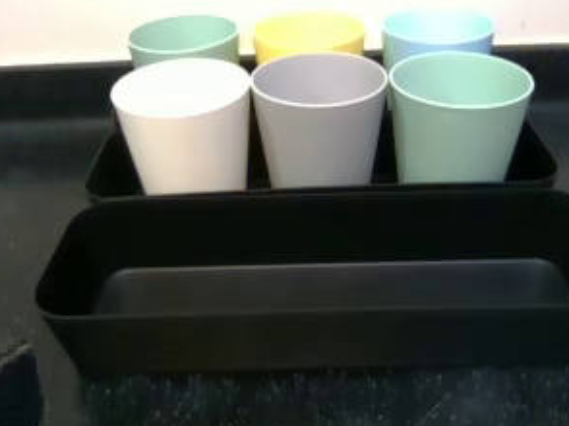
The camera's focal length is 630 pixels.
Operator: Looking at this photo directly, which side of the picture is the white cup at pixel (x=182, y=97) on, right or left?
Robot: left
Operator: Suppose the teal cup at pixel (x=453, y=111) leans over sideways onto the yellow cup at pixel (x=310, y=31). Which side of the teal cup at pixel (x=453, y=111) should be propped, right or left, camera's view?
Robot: left
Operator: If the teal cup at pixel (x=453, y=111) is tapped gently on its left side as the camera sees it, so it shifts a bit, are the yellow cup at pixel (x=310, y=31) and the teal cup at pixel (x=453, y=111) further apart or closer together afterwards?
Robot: further apart
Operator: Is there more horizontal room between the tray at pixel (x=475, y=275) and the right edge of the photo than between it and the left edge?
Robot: no
